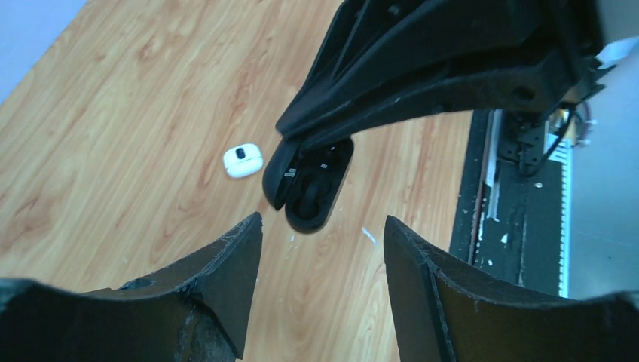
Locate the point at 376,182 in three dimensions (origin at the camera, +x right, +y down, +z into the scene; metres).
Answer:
(0.076, -0.002, 0.484)

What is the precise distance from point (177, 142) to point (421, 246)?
1.530 ft

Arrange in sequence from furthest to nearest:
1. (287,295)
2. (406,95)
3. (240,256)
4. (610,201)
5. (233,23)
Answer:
1. (233,23)
2. (610,201)
3. (287,295)
4. (406,95)
5. (240,256)

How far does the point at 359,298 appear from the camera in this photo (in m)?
0.423

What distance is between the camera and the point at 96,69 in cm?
52.7

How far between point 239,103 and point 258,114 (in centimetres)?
3.6

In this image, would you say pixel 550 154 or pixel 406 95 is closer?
pixel 406 95

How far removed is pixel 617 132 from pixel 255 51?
62.4cm

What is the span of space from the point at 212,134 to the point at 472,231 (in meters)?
0.412

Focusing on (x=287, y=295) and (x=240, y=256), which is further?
(x=287, y=295)

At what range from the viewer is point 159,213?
0.448 m

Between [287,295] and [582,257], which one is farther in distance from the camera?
[582,257]

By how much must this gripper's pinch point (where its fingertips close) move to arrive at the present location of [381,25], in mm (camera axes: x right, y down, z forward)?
(28, -93, 4)

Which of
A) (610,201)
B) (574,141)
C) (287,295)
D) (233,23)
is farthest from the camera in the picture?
(233,23)

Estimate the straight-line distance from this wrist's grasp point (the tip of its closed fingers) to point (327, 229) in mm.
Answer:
308

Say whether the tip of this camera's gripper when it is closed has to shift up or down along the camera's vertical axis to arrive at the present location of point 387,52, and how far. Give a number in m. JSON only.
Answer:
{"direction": "up", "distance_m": 0.069}

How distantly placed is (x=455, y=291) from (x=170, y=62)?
0.596 m

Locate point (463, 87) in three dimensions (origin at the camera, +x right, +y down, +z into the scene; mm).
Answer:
(54, -38, 127)

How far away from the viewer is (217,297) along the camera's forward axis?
3.30 inches

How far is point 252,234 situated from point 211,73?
1.603 feet

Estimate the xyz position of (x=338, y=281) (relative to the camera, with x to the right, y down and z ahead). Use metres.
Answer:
(0.018, 0.128, 0.430)

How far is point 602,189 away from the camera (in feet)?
1.631

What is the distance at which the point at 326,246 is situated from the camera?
1.462ft

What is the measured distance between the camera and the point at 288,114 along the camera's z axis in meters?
0.171

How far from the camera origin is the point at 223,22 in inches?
22.79

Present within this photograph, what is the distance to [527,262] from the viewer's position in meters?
0.449

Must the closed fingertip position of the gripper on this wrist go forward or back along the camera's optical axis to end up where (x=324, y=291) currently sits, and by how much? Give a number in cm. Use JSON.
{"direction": "forward", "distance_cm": 27.4}
